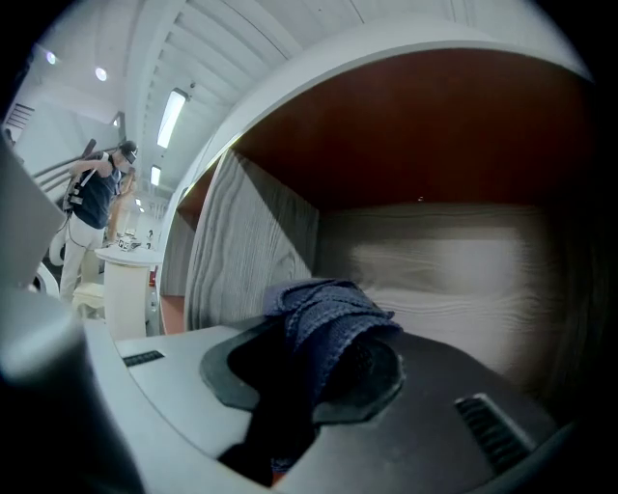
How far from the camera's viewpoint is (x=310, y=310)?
8.2 centimetres

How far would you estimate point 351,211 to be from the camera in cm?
17.6

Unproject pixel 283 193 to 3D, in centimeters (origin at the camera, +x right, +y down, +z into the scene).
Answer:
(-2.4, -5.0, 14.1)

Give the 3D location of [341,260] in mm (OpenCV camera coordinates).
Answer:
(40, 21, 172)

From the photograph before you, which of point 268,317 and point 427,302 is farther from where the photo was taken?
point 427,302

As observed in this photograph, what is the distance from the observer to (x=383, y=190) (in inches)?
4.90

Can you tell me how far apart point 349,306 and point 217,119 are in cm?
264.9

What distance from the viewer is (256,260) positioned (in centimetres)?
11.7

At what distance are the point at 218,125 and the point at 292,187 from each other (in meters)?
2.077

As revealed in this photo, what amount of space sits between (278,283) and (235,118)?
1.309 m

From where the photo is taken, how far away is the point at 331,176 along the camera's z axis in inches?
4.66

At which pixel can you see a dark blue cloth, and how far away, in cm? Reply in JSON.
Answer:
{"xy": [328, 313], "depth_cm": 7.4}

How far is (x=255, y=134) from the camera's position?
0.080m

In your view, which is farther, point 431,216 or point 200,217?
point 431,216

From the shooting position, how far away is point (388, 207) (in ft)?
0.492

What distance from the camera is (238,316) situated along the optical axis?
0.102 metres

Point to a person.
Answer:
(96, 202)

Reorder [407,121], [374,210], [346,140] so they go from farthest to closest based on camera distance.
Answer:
[374,210] > [346,140] > [407,121]

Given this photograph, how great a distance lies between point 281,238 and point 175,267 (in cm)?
32.3
